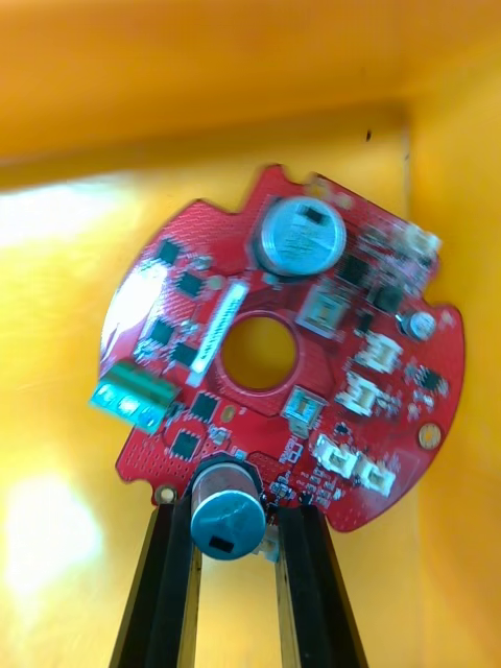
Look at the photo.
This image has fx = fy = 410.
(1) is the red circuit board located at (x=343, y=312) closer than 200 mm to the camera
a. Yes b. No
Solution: a. Yes
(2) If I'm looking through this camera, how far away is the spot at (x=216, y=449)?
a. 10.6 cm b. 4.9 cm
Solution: a. 10.6 cm
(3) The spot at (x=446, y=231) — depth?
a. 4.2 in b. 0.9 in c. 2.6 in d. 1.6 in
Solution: a. 4.2 in
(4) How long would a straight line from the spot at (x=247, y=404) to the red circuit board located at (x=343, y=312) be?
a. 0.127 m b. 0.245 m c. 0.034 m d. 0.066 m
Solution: c. 0.034 m
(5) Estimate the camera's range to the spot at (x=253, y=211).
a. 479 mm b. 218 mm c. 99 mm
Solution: c. 99 mm
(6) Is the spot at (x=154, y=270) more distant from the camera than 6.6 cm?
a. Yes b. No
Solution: a. Yes
